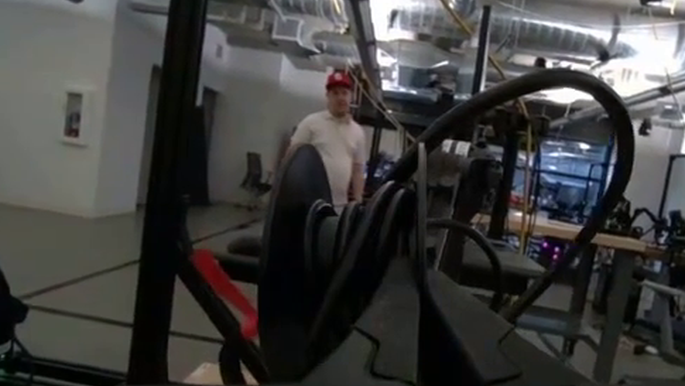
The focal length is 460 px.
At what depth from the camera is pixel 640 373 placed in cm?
288.3

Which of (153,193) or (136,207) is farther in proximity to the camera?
(136,207)

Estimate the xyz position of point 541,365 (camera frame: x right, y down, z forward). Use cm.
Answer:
(2.7, 2.4, 6.0)

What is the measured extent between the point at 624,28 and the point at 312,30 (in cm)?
338.1

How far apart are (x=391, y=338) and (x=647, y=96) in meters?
6.06

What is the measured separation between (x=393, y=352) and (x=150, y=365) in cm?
62.4

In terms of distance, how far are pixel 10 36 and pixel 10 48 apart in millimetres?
137

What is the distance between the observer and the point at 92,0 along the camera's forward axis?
17.639 ft

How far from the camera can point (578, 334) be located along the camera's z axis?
2718 mm

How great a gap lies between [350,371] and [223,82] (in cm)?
625.4

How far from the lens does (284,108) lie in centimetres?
596.5

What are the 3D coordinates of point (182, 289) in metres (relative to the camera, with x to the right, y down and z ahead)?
(-0.206, 0.125, 0.605)

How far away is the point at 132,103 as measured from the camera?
5776 mm

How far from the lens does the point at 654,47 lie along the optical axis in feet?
14.36

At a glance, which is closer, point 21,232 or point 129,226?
point 21,232

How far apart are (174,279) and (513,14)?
4.68 metres

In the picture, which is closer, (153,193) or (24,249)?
(153,193)

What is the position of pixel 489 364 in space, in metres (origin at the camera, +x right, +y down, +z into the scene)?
(0.020, 0.024, 0.061)

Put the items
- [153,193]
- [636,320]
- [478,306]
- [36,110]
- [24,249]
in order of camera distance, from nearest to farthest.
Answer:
1. [478,306]
2. [153,193]
3. [636,320]
4. [24,249]
5. [36,110]

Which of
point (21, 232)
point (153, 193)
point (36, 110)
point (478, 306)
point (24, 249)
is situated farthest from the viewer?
point (36, 110)

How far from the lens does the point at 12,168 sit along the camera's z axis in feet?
17.79

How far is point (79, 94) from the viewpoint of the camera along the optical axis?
5.41 m

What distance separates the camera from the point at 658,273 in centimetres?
333.5
